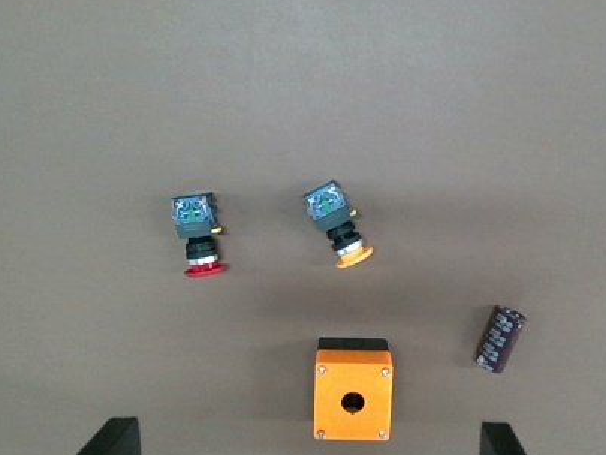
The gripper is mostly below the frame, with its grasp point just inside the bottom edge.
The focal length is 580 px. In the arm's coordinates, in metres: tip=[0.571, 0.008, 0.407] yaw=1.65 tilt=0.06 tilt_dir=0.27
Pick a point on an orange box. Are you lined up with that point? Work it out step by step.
Orange box: pixel (355, 365)
Spot straight below the gripper: (333, 219)
Error right in the picture ≈ 0.017 m
Error up in the picture ≈ -0.135 m
Picture right, in the arm's axes = (cos(yaw), sin(yaw)) = (cos(1.65), sin(1.65)) = (-0.079, 0.997)
Picture up, in the arm's axes = (-sin(yaw), cos(yaw)) = (-0.997, -0.079)
Move = error right × picture right + error up × picture up = 0.017 × (-0.079, 0.997) + (-0.135) × (-0.997, -0.079) = (0.133, 0.028) m
Goal = tip + move = (0.571, 0.008) + (0.133, 0.028) = (0.704, 0.036) m
Distance to move = √(0.133² + 0.028²) = 0.136 m
Lined up (within 0.02 m)? 0.136 ≥ 0.02, so no
